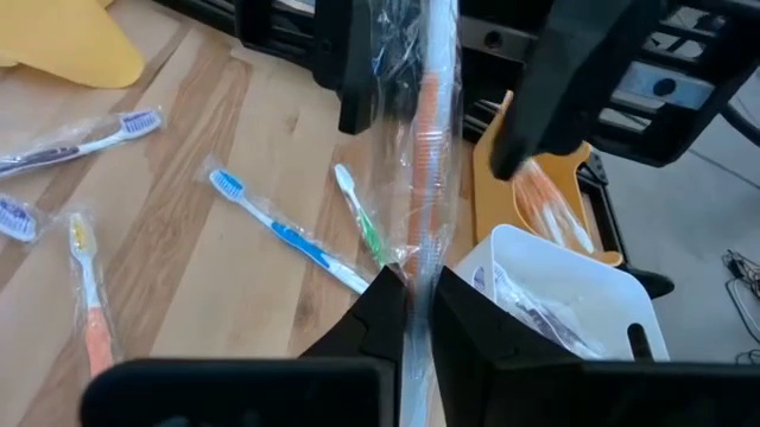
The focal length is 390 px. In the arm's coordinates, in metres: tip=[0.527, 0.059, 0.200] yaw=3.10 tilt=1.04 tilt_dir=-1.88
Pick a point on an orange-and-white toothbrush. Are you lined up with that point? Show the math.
Orange-and-white toothbrush: at (83, 244)
Going straight down, the gripper lands at: (266, 403)
Error right in the picture ≈ -0.141 m
Error up in the picture ≈ 0.087 m
Picture right, in the arm's axes = (cos(yaw), sin(yaw)) = (cos(3.10), sin(3.10)) = (-0.999, 0.042)
Picture up, in the arm's axes = (-sin(yaw), cos(yaw)) = (-0.042, -0.999)
Move = error right · picture right + error up · picture up = -0.141 · (-0.999, 0.042) + 0.087 · (-0.042, -0.999) = (0.137, -0.093) m
Target = tip + move = (0.527, 0.059) + (0.137, -0.093) = (0.664, -0.034) m
Length of the move = √(0.137² + (-0.093)²) = 0.166 m
Lined up (within 0.02 m)? 0.166 ≥ 0.02, so no
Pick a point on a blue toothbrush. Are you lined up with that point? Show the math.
Blue toothbrush: at (226, 182)
Going straight down, the gripper lands at: (266, 403)
Error right in the picture ≈ -0.065 m
Error up in the picture ≈ 0.160 m
Picture right, in the arm's axes = (cos(yaw), sin(yaw)) = (cos(3.10), sin(3.10)) = (-0.999, 0.042)
Picture up, in the arm's axes = (-sin(yaw), cos(yaw)) = (-0.042, -0.999)
Move = error right · picture right + error up · picture up = -0.065 · (-0.999, 0.042) + 0.160 · (-0.042, -0.999) = (0.058, -0.163) m
Target = tip + move = (0.527, 0.059) + (0.058, -0.163) = (0.585, -0.104) m
Length of the move = √(0.058² + (-0.163)²) = 0.173 m
Lined up (within 0.02 m)? 0.173 ≥ 0.02, so no
